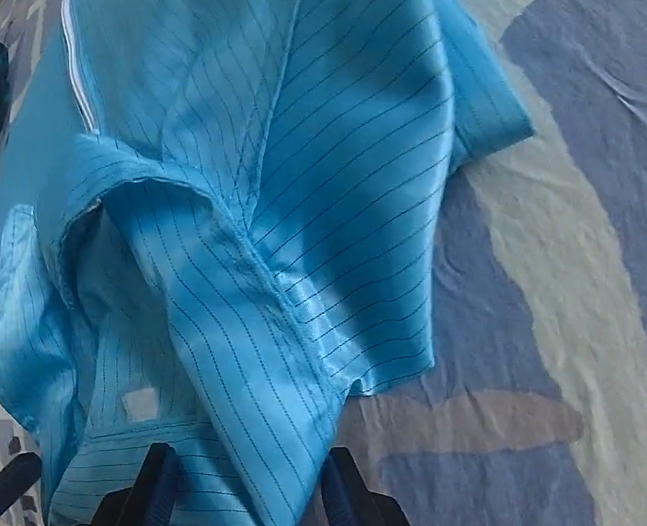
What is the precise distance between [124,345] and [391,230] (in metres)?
0.10

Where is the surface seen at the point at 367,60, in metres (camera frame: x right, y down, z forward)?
(0.012, -0.050, 0.099)

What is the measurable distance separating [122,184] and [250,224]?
0.126 ft

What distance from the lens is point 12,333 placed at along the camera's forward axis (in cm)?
15.7

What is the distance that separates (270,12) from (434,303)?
91 millimetres

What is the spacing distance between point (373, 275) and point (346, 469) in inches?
1.85

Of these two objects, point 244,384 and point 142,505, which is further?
point 244,384

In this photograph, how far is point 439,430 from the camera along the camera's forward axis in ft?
0.35

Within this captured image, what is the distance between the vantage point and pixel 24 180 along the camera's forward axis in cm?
20.8

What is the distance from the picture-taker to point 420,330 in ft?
0.34

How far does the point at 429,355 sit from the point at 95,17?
8.13 inches

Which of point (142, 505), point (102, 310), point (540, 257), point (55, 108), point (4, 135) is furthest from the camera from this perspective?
point (4, 135)

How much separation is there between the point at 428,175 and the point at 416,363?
46 mm

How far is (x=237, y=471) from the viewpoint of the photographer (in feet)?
0.32

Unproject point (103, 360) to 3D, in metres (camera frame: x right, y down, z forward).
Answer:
(-0.085, 0.037, 0.152)

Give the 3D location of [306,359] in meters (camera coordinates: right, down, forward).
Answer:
(-0.004, 0.023, 0.104)

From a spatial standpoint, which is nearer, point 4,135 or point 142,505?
point 142,505

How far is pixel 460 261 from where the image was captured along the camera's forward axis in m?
0.11

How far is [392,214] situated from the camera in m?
0.10

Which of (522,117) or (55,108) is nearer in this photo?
(522,117)

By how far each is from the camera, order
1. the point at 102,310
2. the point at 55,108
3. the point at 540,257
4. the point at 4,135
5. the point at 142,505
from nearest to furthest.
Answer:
the point at 142,505 → the point at 540,257 → the point at 102,310 → the point at 55,108 → the point at 4,135

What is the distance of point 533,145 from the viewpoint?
0.10 m

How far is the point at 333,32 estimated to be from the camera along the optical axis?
0.332ft
